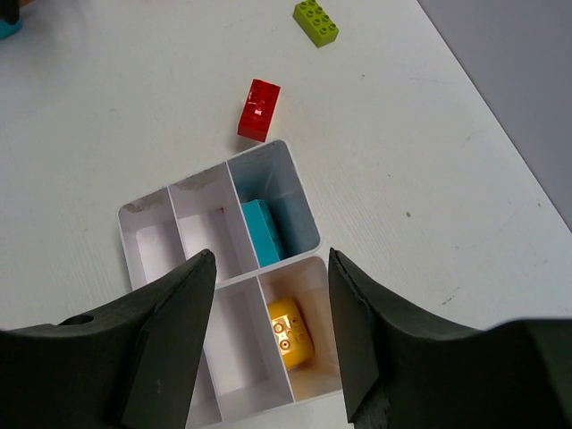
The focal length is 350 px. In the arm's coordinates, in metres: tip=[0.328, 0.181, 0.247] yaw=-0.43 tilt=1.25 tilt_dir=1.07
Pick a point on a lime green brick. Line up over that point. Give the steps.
Lime green brick: pixel (313, 18)
Going straight down, the gripper lands at: (232, 311)
Gap right in the picture ≈ 0.082 m
Gap up in the picture ≈ 0.392 m
Picture right, in the arm's axes = (cos(yaw), sin(yaw)) = (cos(-0.43), sin(-0.43)) = (0.909, -0.417)
Picture up, in the arm's axes = (-sin(yaw), cos(yaw)) = (0.417, 0.909)
Move = gap right × picture right + gap up × picture up = 0.082 × (0.909, -0.417) + 0.392 × (0.417, 0.909) = (0.238, 0.322) m
New position = tip + move = (0.328, 0.181) + (0.238, 0.322) = (0.566, 0.503) m
Length of the move = √(0.238² + 0.322²) = 0.400 m
Lined up already (within 0.02 m)? 0.400 ≥ 0.02, so no
